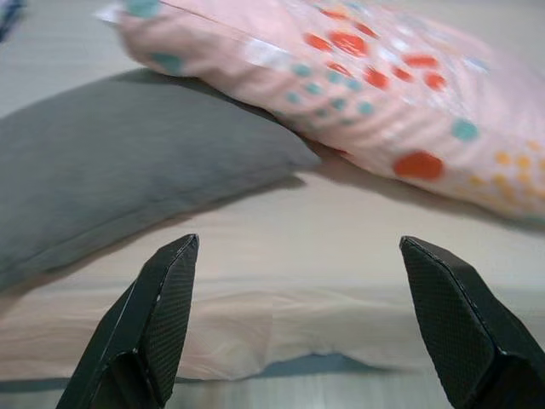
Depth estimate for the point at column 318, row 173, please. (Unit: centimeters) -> about 47.2 centimetres
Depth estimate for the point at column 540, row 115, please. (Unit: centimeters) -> about 39.5 centimetres
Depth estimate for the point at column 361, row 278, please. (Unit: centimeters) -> about 40.1 centimetres
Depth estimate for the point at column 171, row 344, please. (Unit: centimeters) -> about 8.3 centimetres
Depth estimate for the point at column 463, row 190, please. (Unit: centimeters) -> about 40.5 centimetres
